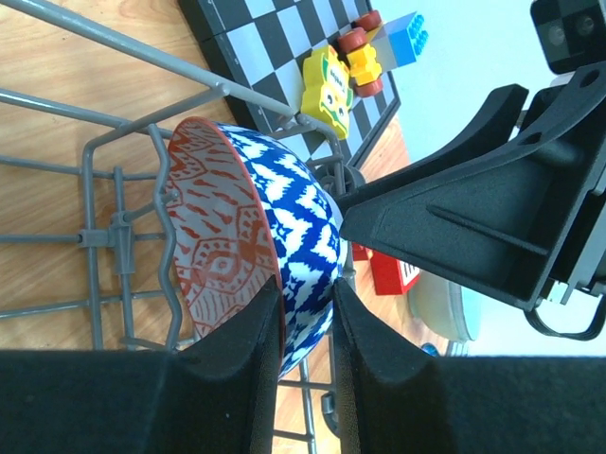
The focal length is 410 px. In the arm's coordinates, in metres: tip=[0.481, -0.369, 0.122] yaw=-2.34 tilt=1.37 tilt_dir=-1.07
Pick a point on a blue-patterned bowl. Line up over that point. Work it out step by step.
Blue-patterned bowl: at (232, 255)
Spot straight below the gripper: (139, 302)
Error right in the image: about 0.009 m
Error up in the image: about 0.020 m
Image right, in the arm's axes = (cos(yaw), sin(yaw)) = (cos(-2.34), sin(-2.34)) = (-0.696, -0.718)
Image up, in the arm's axes = (-sin(yaw), cos(yaw)) = (0.718, -0.696)
Move = error right * image right + error up * image up = 0.009 * (-0.696, -0.718) + 0.020 * (0.718, -0.696) = (0.008, -0.020) m
Target = tip + move = (0.481, -0.369) + (0.008, -0.020) = (0.489, -0.389) m
Distance to move = sqrt(0.008^2 + (-0.020)^2) = 0.022 m
Lined up before moving (within 0.02 m)? 0.022 >= 0.02, so no
